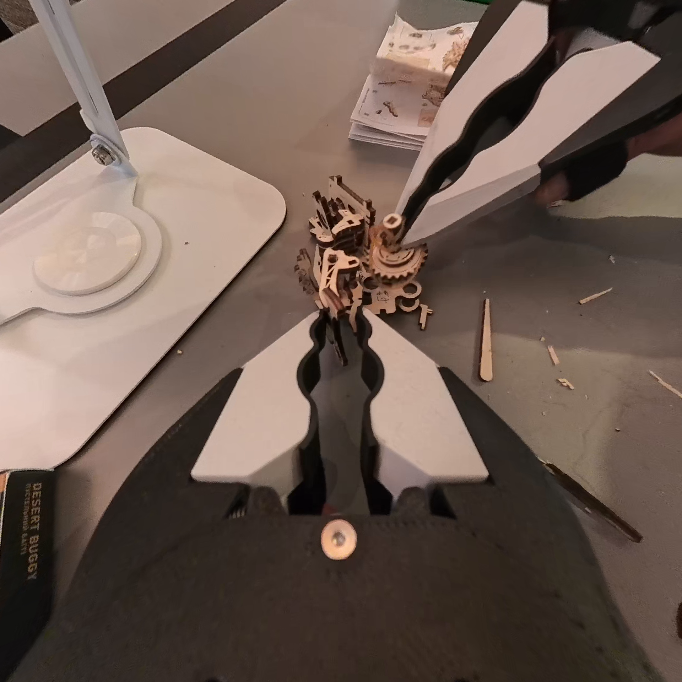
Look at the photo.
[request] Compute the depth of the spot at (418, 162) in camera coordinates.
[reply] It's 0.142 meters away.
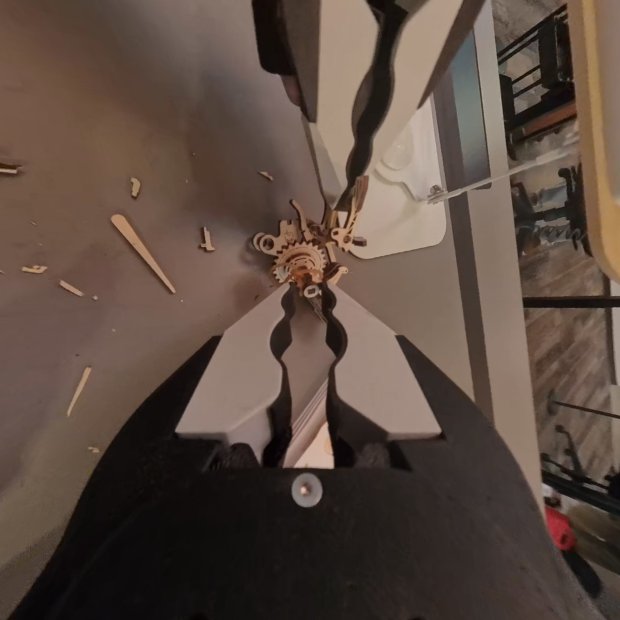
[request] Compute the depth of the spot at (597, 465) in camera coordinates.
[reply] It's 3.165 meters away.
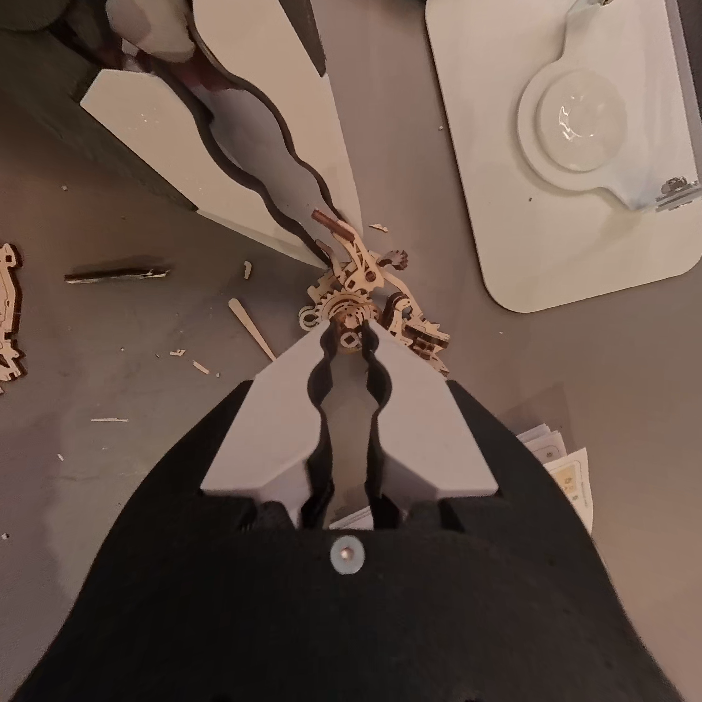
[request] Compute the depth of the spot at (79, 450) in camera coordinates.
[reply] It's 0.181 meters away.
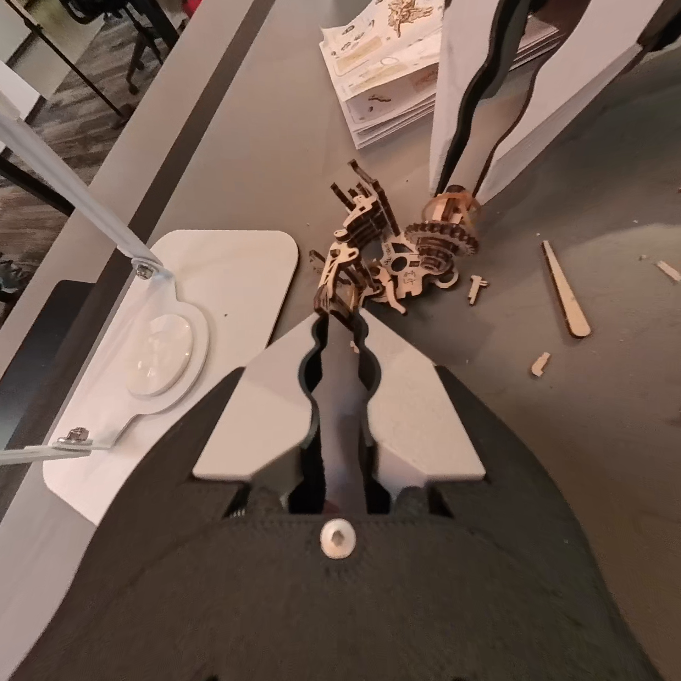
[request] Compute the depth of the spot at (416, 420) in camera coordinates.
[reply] It's 0.075 meters away.
